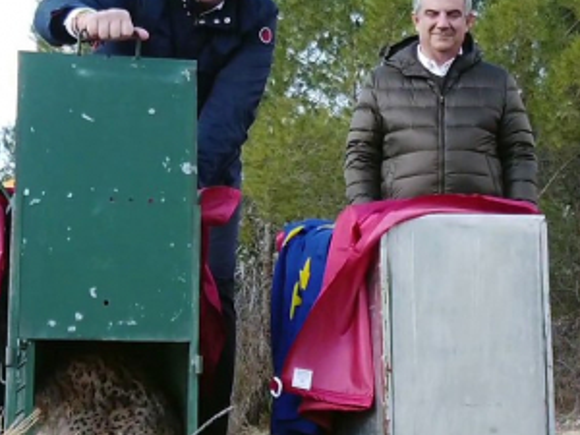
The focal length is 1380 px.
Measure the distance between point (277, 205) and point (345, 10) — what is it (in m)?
2.21

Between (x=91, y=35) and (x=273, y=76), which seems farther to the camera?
(x=273, y=76)

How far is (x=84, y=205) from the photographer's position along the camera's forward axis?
3.77 m

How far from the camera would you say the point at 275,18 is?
447 cm

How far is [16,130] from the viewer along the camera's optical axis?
3.84 meters

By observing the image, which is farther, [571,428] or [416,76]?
[571,428]

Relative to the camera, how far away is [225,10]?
14.2 ft

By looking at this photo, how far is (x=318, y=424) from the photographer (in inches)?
176

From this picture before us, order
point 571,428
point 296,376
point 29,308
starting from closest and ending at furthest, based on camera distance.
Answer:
point 29,308 → point 296,376 → point 571,428

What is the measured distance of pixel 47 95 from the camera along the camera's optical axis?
12.5 ft

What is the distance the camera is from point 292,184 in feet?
45.8

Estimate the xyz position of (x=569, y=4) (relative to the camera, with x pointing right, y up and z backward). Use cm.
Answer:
(279, 213, -1369)

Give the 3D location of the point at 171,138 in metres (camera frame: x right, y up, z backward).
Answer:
(-0.33, 0.22, -3.86)

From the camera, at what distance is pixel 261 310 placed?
1307 centimetres

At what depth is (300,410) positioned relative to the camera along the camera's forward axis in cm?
448

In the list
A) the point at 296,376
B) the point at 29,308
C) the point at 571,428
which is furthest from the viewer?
the point at 571,428

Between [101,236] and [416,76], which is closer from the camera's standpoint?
[101,236]

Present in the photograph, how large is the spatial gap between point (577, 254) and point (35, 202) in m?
12.8

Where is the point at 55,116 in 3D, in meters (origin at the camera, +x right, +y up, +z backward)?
(-0.65, 0.28, -3.80)

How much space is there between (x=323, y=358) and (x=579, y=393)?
1051cm

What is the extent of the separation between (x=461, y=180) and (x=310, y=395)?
0.86m

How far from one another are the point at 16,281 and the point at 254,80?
1.10 m

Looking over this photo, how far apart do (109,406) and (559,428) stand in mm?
9979
